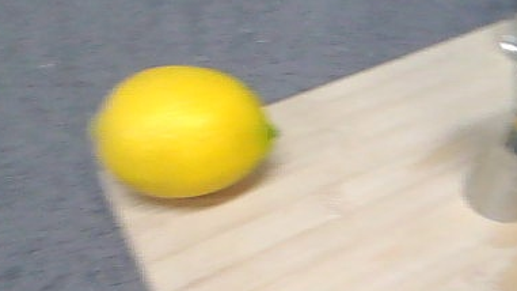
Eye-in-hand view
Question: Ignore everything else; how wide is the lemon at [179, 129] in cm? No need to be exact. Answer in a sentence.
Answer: The span of the lemon at [179, 129] from edge to edge is 8 centimetres.

